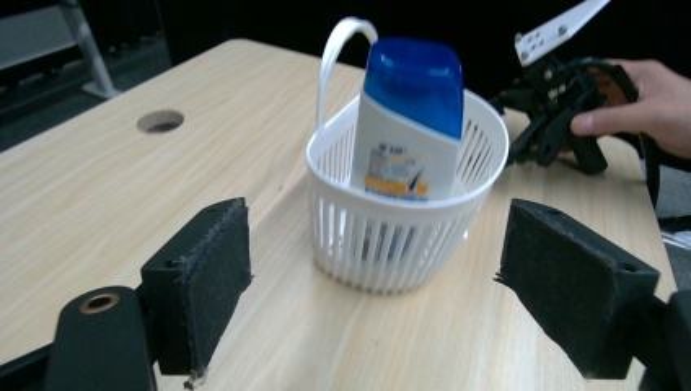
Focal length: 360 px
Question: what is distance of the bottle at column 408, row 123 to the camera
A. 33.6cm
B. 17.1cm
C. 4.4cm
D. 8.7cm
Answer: B

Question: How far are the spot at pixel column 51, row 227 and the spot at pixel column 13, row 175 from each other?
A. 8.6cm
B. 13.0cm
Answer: A

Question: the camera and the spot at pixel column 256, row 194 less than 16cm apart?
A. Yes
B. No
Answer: B

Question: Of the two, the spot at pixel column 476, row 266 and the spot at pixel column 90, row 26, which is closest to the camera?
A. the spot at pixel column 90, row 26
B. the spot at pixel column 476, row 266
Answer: B

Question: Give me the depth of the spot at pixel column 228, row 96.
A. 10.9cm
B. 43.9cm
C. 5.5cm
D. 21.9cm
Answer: B

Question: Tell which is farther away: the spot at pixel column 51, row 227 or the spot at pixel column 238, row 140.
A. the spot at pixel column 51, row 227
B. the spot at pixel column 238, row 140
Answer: B

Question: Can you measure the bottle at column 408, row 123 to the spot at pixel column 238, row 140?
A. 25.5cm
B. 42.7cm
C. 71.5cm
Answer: A

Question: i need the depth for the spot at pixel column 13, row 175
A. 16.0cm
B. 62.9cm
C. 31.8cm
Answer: C

